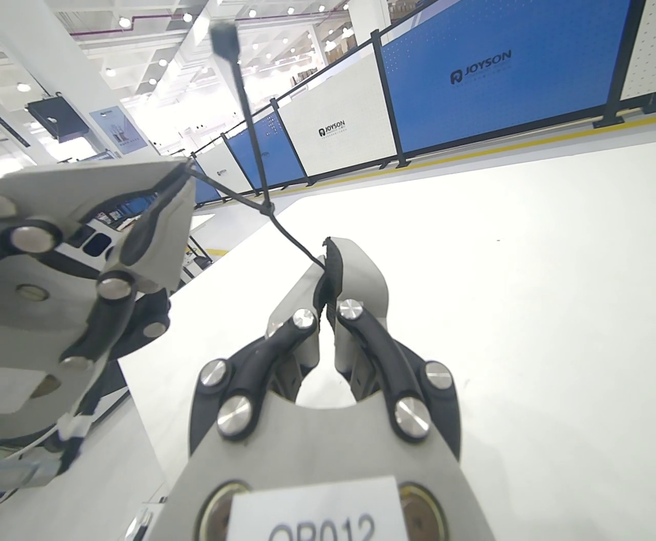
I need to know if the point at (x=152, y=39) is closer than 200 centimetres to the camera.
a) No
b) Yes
a) No
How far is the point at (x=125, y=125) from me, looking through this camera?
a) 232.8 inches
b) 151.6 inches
b) 151.6 inches
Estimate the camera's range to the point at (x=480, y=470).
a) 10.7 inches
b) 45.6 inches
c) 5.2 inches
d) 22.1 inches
c) 5.2 inches
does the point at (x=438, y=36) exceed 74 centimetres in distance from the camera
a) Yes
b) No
a) Yes
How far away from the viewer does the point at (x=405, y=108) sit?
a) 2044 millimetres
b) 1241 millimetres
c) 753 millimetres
a) 2044 millimetres
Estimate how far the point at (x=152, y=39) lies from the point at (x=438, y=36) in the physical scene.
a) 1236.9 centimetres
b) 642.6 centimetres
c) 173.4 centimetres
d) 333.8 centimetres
b) 642.6 centimetres
